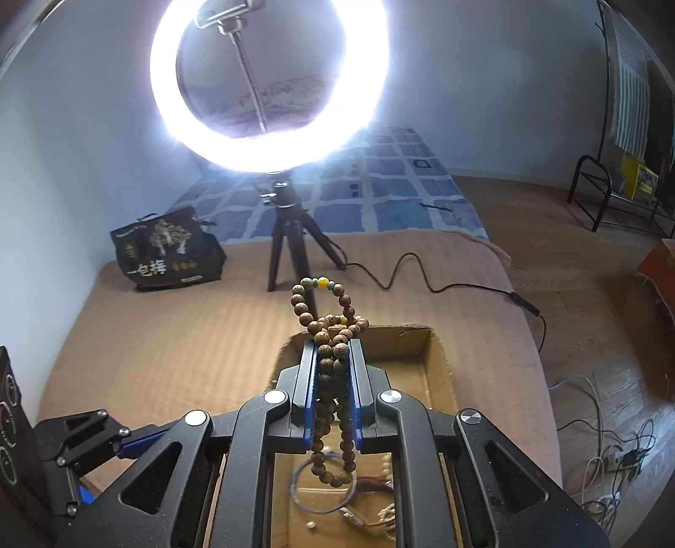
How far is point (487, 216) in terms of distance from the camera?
3.545 ft

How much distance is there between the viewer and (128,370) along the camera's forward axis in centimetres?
32.9

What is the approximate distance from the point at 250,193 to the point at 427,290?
61.3 centimetres

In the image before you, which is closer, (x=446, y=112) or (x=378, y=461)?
(x=378, y=461)

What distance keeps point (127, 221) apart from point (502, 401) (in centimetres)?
102.4

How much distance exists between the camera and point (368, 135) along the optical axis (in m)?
1.103

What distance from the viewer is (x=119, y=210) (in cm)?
60.0

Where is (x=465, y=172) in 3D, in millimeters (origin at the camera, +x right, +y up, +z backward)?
(846, 685, -1390)

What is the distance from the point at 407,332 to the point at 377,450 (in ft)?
0.712

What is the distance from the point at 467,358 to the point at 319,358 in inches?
10.58

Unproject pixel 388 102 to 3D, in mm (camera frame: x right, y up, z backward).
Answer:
(313, 991, -1179)

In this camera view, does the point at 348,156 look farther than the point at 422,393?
Yes

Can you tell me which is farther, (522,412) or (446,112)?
(446,112)

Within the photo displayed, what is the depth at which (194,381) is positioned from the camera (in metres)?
0.315

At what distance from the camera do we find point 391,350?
0.294 metres

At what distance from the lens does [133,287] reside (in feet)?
1.594

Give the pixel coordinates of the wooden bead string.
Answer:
(333, 337)

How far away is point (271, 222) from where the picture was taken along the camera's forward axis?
60.8 centimetres
